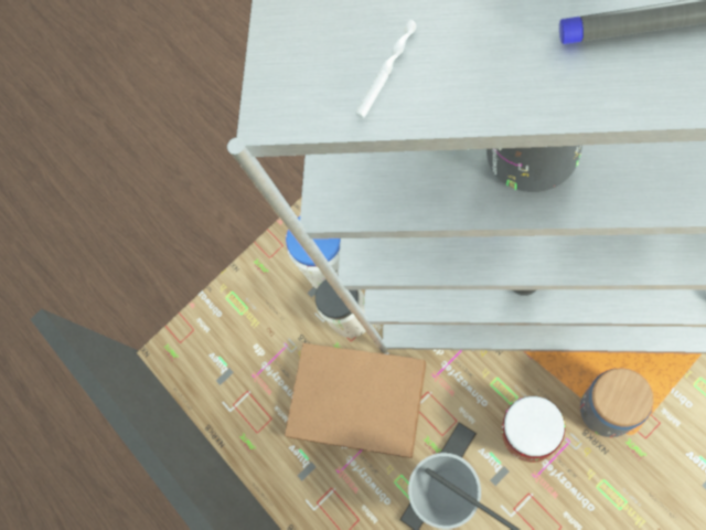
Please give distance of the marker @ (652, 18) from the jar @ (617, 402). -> Best guess: 0.572 m.
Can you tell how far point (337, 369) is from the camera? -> Close to 1.080 m.
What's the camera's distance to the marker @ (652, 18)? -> Depth: 0.438 m.
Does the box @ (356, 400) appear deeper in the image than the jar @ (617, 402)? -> Yes
